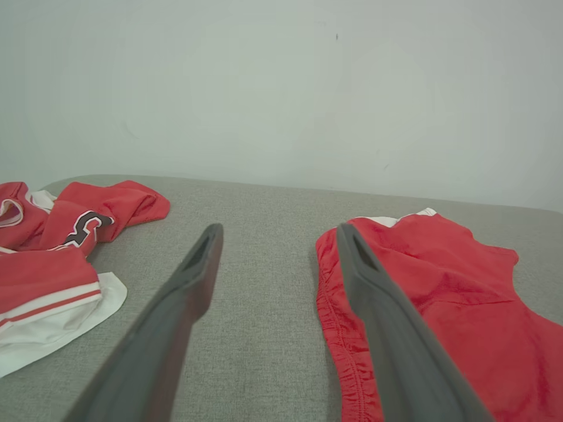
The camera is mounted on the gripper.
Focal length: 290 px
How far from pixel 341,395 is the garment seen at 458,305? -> approximately 15.2 centimetres
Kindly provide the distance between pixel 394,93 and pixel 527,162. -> approximately 39.4 centimetres
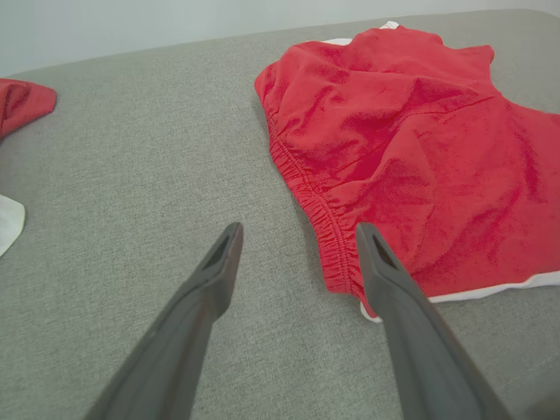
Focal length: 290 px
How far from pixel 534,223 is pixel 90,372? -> approximately 29.8 centimetres
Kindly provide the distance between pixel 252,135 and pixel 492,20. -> approximately 42.7 centimetres
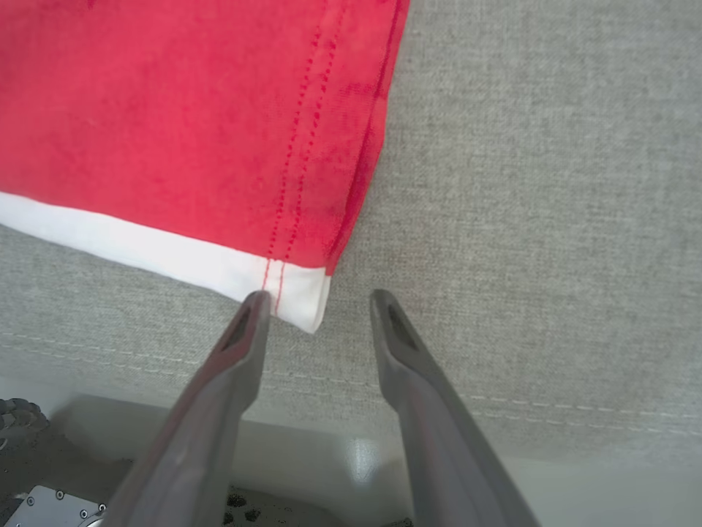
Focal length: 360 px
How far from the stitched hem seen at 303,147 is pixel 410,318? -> approximately 5.6 centimetres
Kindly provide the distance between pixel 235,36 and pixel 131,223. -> approximately 6.3 centimetres
